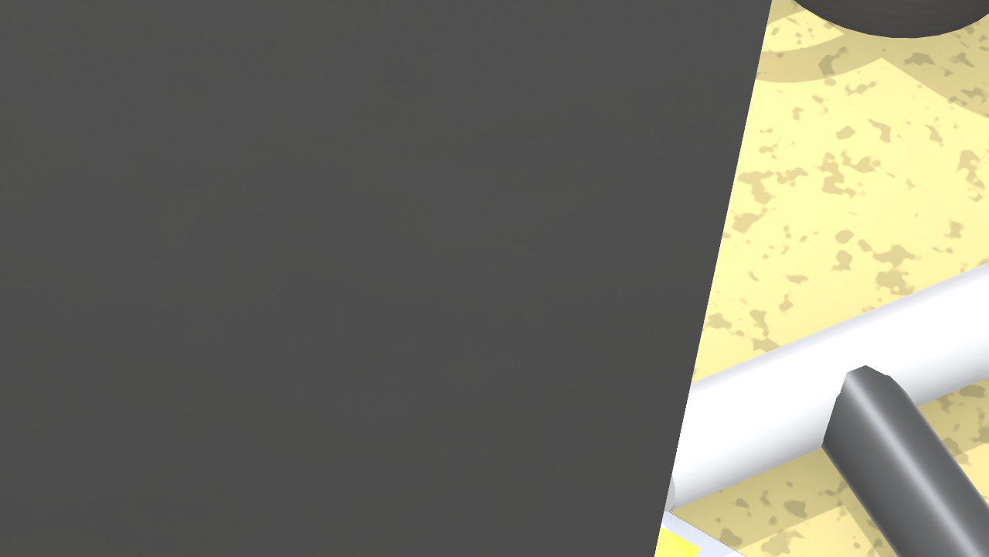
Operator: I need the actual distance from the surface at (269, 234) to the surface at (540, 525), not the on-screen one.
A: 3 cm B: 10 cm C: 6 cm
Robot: B
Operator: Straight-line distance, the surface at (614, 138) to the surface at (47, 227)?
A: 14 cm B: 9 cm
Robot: B
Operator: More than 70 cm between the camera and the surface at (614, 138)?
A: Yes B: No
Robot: B
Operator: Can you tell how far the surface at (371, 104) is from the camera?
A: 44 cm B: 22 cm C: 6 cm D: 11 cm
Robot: A
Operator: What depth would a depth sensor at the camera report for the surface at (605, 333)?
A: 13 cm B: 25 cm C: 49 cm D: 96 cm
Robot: C
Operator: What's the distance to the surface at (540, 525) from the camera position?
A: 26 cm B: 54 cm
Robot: B
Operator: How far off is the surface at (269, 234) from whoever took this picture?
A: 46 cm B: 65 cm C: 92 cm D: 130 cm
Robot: A
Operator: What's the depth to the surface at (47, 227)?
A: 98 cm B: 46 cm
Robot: B
